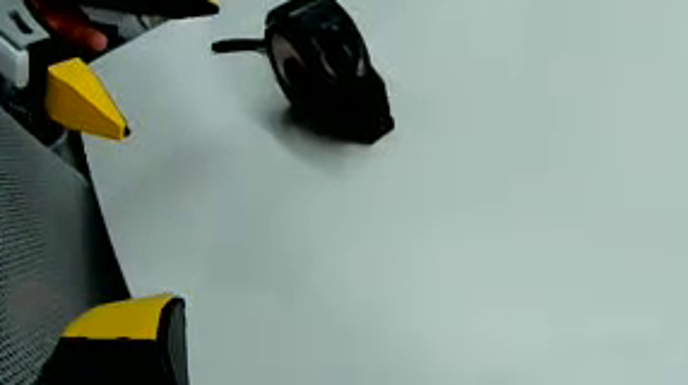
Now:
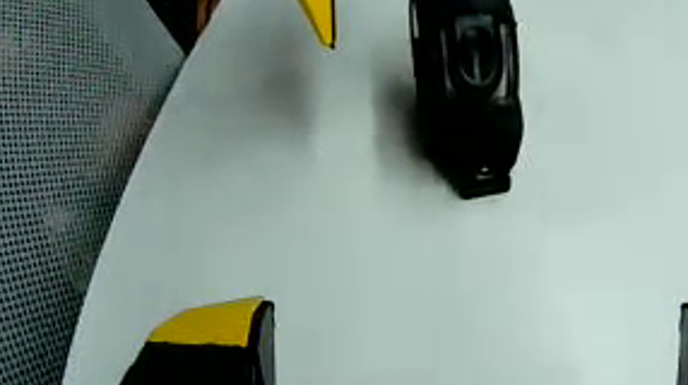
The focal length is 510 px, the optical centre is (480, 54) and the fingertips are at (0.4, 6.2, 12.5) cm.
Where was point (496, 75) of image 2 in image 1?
[355, 56]
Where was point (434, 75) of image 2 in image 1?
[312, 75]
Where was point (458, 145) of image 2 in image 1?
[347, 114]
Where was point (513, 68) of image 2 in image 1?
[363, 48]
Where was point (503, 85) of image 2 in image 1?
[361, 61]
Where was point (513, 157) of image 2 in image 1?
[387, 105]
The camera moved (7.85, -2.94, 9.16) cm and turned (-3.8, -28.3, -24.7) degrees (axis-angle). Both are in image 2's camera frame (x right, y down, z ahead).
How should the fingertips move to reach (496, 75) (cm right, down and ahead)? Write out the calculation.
Same point in image 1: (355, 56)
Lens distortion: small
Corrected for the turn = (355, 56) rotated by (3.8, 28.3, 24.7) degrees = (623, 24)
Shift in x = 623 − 496 = 127 px
Pixels from centre = 623 − 480 = 143 px
Depth = (focal length × move right − pixels from centre × move ahead) / shift = (510 × 7.85 − 143 × 9.16) / 127 = (4003.5 − 1309.88) / 127 = 2693.62 / 127 = 21.2 cm
Right of the camera = (x − centre x) × depth / focal length = (496 − 480) × 21.2 / 510 = 0.7 cm
Down from the camera = (y − centre y) × depth / focal length = (75 − 54) × 21.2 / 510 = 0.9 cm
From the fingertips = (right, down, depth) − fingertips = (0.7, 0.9, 21.2) − (0.4, 6.2, 12.5) = (0.3, -5.3, 8.7) cm
Is that point where the fingertips would close? no
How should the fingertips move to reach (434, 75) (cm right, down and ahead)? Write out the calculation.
Same point in image 1: (312, 75)
Lens distortion: small
Corrected for the turn = (312, 75) rotated by (3.8, 28.3, 24.7) degrees = (577, 25)
Shift in x = 577 − 434 = 143 px
Pixels from centre = 577 − 480 = 97 px
Depth = (focal length × move right − pixels from centre × move ahead) / shift = (510 × 7.85 − 97 × 9.16) / 143 = (4003.5 − 888.52) / 143 = 3114.98 / 143 = 21.8 cm
Right of the camera = (x − centre x) × depth / focal length = (434 − 480) × 21.8 / 510 = -2.0 cm
Down from the camera = (y − centre y) × depth / focal length = (75 − 54) × 21.8 / 510 = 0.9 cm
From the fingertips = (right, down, depth) − fingertips = (-2.0, 0.9, 21.8) − (0.4, 6.2, 12.5) = (-2.4, -5.3, 9.3) cm
Is that point where the fingertips would close? no
